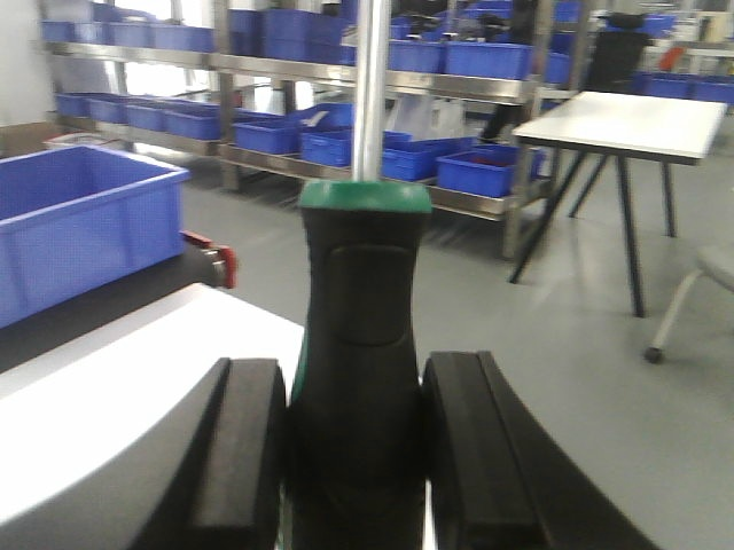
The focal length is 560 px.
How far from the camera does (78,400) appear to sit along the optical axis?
2.581 ft

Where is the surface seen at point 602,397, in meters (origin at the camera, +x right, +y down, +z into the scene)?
(0.814, 0.486, 1.887)

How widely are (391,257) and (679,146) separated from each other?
237.2 centimetres

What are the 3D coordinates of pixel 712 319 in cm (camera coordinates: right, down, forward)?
(145.9, 28.3, 234.4)

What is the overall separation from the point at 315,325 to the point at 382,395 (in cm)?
1.8

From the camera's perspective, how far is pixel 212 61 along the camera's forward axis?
10.902ft

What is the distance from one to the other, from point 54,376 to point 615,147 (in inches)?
78.32

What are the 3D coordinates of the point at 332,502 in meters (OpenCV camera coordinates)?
(-0.004, 0.044, 0.099)

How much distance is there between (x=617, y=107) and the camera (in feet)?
9.107

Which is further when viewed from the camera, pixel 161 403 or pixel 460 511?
pixel 161 403

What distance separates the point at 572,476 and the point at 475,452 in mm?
13

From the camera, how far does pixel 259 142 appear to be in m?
3.358

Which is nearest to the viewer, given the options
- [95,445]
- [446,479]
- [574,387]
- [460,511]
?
[460,511]

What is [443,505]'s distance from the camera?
7.2 cm

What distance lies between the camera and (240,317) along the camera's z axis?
3.234ft

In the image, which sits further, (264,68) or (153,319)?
(264,68)

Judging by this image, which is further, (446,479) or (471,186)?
(471,186)

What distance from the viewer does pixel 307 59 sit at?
11.344ft

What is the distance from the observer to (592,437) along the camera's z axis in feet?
5.649

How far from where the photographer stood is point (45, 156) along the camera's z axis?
1149 mm

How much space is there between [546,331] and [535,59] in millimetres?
1158

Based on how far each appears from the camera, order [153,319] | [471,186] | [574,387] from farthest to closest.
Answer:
[471,186], [574,387], [153,319]

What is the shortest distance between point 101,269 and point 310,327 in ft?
3.224
